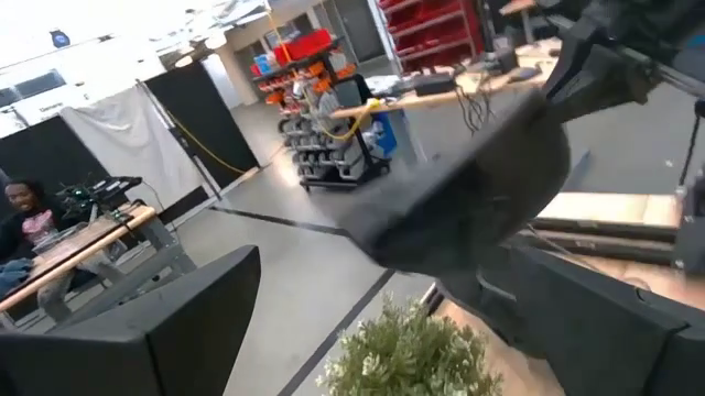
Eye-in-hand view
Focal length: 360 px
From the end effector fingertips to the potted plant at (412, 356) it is 27.3 cm.
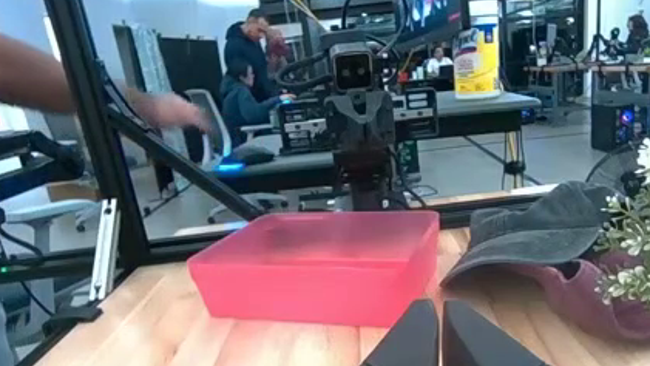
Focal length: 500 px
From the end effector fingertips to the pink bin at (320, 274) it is 39.7 cm.
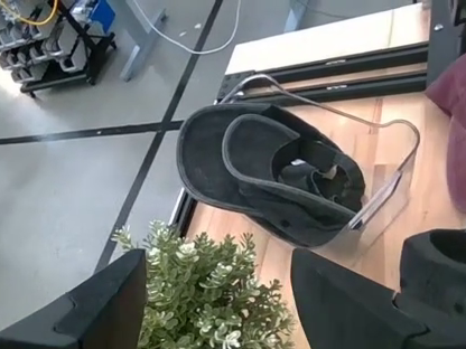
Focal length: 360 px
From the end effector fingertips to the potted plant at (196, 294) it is 19.3 cm.
